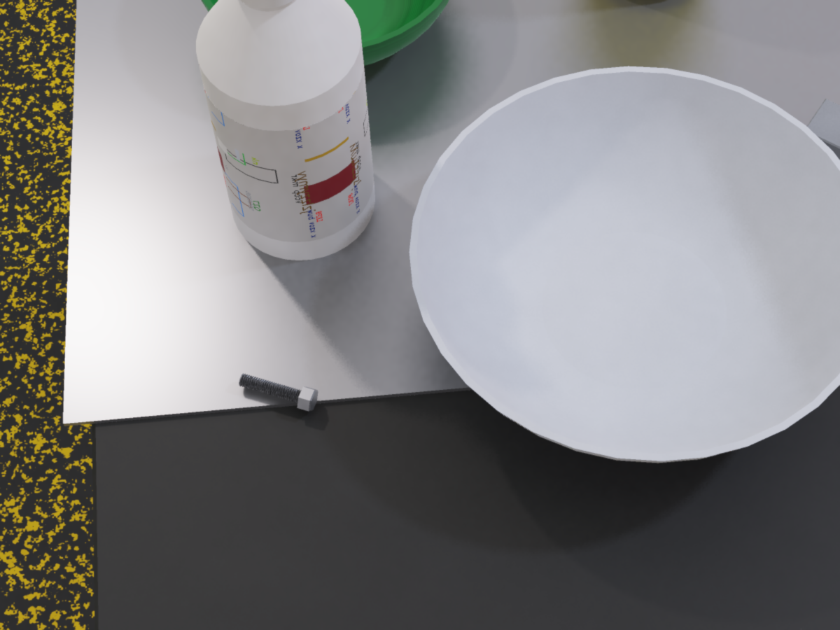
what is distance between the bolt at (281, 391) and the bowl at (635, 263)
Around 16.8cm.
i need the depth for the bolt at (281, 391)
Around 68.4cm.
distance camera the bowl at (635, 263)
Around 71.6cm.
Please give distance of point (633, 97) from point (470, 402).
Around 15.7cm.
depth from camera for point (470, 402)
Around 69.0cm.
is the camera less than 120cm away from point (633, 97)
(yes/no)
Yes.
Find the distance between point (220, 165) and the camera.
Around 75.6cm.
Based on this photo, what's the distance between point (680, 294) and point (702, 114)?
Around 8.2cm.
